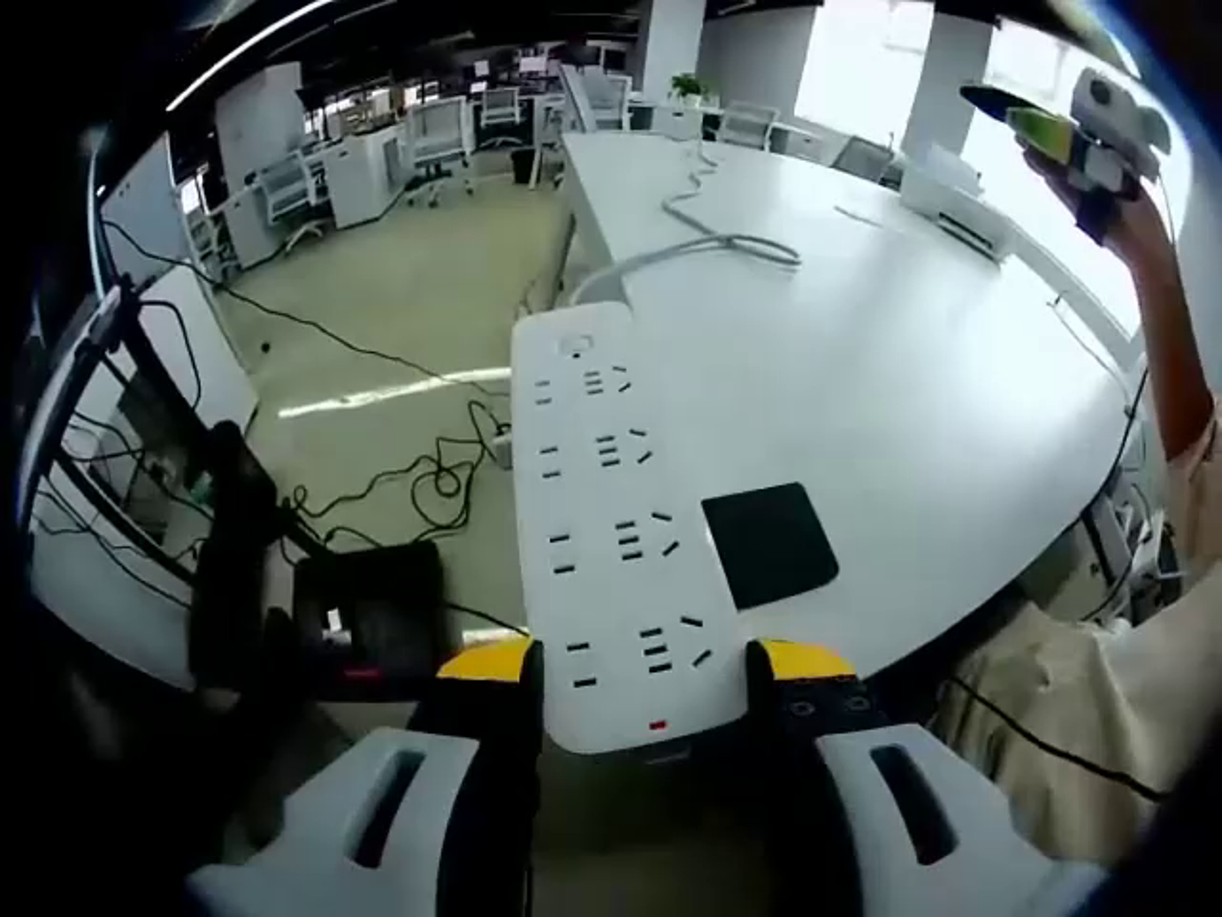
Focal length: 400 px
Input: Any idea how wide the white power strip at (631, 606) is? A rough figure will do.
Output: roughly 7 cm
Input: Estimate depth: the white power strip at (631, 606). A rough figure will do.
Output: roughly 13 cm
